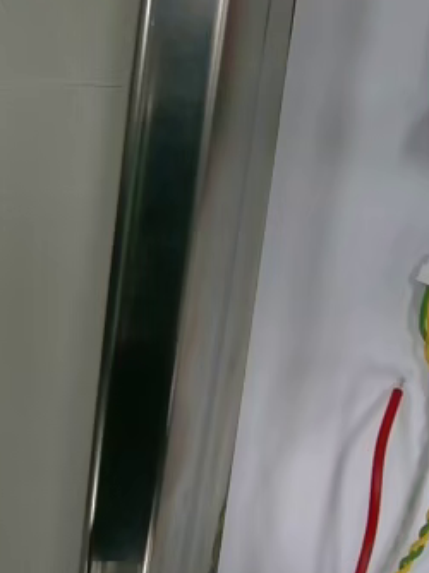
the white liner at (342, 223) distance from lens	12.1 cm
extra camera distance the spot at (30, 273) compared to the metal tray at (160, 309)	3.4 cm
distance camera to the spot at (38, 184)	12.6 cm
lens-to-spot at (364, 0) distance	11.4 cm
